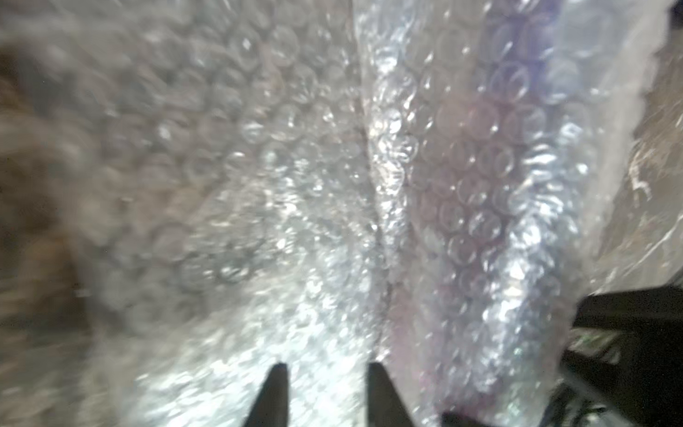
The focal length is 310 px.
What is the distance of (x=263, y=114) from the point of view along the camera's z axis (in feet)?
0.307

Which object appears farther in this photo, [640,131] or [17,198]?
[640,131]

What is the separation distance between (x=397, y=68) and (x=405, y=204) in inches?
1.83

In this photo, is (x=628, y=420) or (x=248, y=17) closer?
(x=248, y=17)

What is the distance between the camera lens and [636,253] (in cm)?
36.2

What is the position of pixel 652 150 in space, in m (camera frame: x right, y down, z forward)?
(0.266, -0.051, 0.280)

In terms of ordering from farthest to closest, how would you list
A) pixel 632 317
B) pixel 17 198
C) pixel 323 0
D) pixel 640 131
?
pixel 640 131 > pixel 632 317 > pixel 323 0 > pixel 17 198

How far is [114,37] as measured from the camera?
69 millimetres

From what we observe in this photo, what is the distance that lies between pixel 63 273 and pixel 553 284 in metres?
0.147

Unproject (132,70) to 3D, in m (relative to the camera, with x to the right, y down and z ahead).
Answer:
(-0.051, -0.033, 0.073)

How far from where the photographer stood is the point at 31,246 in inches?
2.89

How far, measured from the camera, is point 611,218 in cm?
28.5

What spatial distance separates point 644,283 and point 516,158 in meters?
0.487

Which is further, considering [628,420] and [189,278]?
[628,420]

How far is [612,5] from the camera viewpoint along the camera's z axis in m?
0.073

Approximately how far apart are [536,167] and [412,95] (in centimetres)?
4.3

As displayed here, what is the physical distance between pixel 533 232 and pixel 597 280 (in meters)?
0.294

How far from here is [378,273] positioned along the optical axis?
0.145m

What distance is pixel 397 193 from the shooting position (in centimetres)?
12.3

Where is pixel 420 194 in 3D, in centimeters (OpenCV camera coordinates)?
(2.9, -0.7, 11.7)

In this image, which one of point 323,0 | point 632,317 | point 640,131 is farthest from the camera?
point 640,131

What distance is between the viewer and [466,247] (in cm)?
11.0
